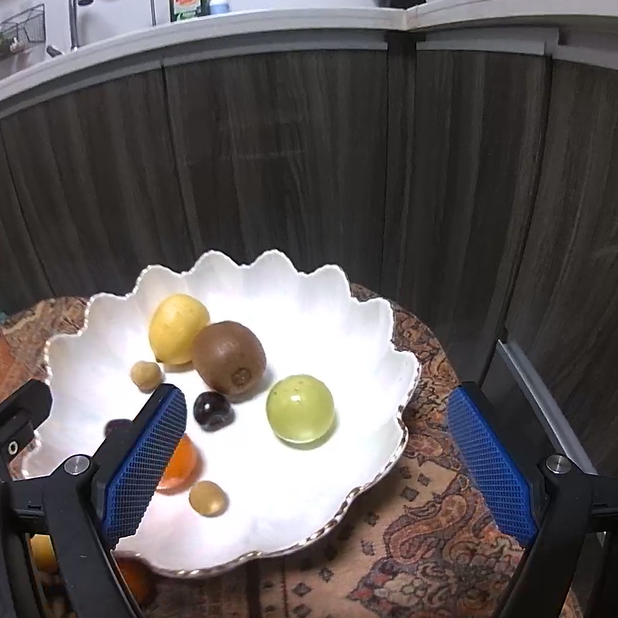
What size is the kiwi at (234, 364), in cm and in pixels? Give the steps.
True size ≈ 5.8 cm
Edge pixels: (204, 328), (253, 386)
Size in pixels = sqrt((253 - 204)^2 + (386 - 328)^2) = 76 px
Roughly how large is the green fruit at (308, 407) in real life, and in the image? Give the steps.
True size ≈ 4.5 cm
Edge pixels: (267, 414), (333, 403)
Size in pixels = sqrt((333 - 267)^2 + (414 - 403)^2) = 67 px
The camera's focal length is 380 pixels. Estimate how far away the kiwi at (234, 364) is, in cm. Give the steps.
Distance from the camera = focal length * true size / size in pixels = 380 * 5.8 / 76 = 29.0 cm
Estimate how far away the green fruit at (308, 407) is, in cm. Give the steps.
Distance from the camera = focal length * true size / size in pixels = 380 * 4.5 / 67 = 25.5 cm
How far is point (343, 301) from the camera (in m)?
0.307
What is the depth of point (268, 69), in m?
0.566
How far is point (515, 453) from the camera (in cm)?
7.3
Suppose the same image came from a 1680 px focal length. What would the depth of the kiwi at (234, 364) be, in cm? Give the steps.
Distance from the camera = focal length * true size / size in pixels = 1680 * 5.8 / 76 = 128.2 cm
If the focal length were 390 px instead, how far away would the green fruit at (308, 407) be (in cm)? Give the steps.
Distance from the camera = focal length * true size / size in pixels = 390 * 4.5 / 67 = 26.2 cm
